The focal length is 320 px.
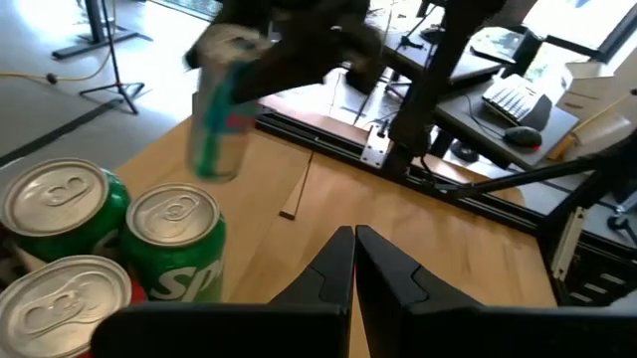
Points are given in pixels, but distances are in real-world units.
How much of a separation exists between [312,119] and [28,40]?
2.780 metres

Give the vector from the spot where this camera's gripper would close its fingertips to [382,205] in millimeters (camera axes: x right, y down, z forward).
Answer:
(118, 29, 565)

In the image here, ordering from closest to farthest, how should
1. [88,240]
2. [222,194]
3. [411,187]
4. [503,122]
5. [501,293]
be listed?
1. [88,240]
2. [222,194]
3. [501,293]
4. [411,187]
5. [503,122]

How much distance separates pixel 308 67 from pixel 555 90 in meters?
3.545

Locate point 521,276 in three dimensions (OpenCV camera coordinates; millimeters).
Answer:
(389, 185, 622)

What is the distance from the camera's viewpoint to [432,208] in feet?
2.330

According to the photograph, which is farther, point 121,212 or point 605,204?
point 605,204

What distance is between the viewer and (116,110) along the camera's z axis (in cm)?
203.0

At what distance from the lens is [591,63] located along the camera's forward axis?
2897mm

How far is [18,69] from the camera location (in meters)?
2.092

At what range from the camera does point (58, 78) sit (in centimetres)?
212.1

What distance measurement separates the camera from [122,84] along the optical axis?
2218 millimetres

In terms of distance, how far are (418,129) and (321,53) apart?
46.7 centimetres

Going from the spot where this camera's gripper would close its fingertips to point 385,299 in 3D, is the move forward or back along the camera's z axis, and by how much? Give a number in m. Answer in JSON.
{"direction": "back", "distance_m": 0.041}

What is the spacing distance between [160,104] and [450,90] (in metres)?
1.915

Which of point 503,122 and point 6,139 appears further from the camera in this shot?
point 6,139

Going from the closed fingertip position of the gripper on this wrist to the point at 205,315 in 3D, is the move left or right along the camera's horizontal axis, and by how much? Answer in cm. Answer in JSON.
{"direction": "left", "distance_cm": 2.3}

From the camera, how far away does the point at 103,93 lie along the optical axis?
212.0 cm

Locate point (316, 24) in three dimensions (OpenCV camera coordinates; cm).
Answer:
(-0.4, -12.1, 24.6)

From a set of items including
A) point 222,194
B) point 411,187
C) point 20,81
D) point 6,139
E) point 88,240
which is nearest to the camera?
point 88,240

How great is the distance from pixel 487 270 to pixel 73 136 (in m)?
2.099

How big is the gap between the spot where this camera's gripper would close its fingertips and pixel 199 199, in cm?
14.4

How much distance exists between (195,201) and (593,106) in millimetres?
3631

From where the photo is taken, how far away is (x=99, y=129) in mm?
1861

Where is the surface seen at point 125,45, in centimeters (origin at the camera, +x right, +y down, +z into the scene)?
(-163.2, -114.4, 266.0)

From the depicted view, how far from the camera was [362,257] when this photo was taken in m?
0.084

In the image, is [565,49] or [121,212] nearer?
[121,212]
